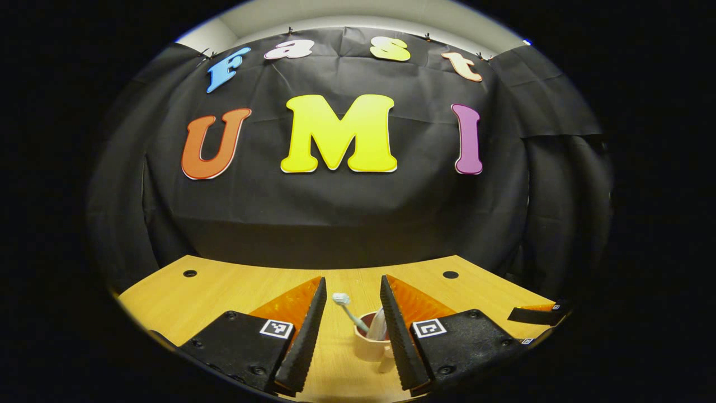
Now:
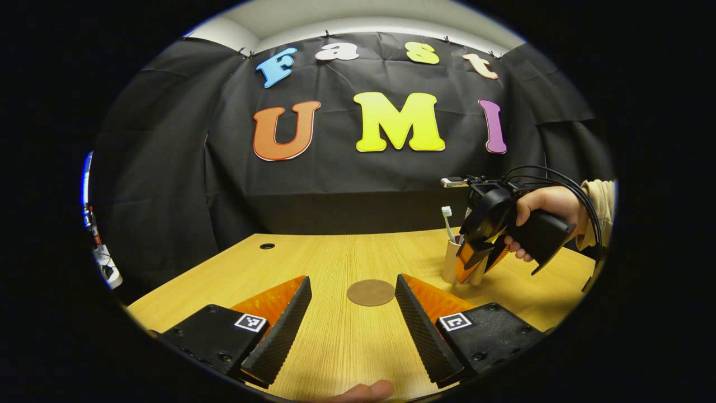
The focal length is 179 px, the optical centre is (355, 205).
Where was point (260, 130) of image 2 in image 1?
[190, 142]
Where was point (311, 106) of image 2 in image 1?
[241, 114]
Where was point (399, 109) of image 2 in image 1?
[340, 117]
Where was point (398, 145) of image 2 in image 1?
[333, 165]
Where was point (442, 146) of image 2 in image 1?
[392, 166]
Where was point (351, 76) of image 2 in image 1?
[293, 76]
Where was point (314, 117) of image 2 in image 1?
[241, 127]
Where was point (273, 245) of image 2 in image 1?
[195, 273]
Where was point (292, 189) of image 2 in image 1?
[212, 214]
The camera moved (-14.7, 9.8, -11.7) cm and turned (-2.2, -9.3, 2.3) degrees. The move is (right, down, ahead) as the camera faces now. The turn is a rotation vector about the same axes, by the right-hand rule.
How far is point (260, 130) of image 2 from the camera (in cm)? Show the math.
Match in image 1: (190, 142)
Lens distortion: too large to triangulate
Depth: about 58.9 cm
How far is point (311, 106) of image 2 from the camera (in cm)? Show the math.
Match in image 1: (241, 114)
Lens distortion: too large to triangulate
Depth: about 60.3 cm
